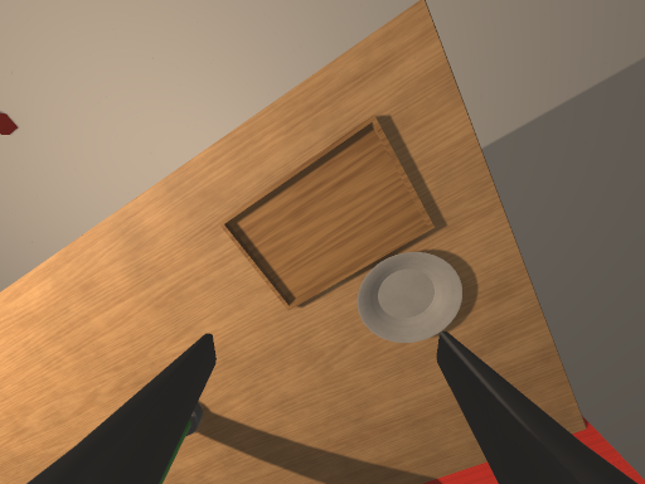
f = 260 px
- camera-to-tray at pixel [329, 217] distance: 359 millimetres
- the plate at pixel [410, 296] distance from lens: 396 millimetres
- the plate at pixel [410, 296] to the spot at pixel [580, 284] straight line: 1405 millimetres
